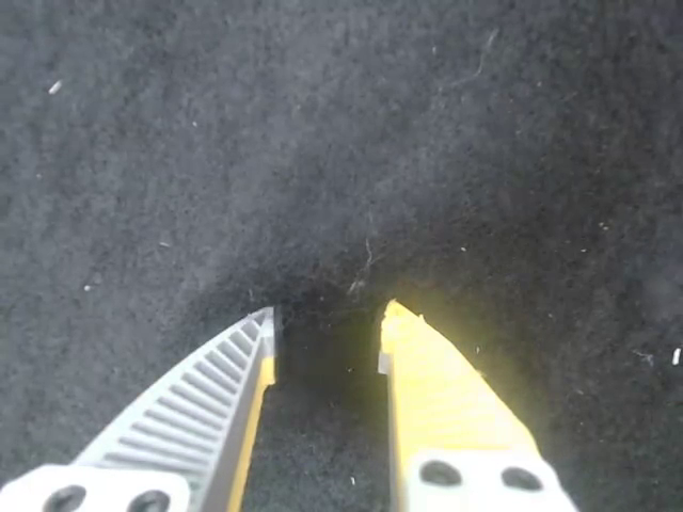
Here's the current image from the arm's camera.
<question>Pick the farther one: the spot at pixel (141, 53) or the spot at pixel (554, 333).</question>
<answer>the spot at pixel (554, 333)</answer>
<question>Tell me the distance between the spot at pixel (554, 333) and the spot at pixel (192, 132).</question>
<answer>about 8.4 cm</answer>
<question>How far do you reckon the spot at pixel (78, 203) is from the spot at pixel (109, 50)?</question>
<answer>about 2.8 cm</answer>
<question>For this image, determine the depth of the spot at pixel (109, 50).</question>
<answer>about 8.2 cm</answer>
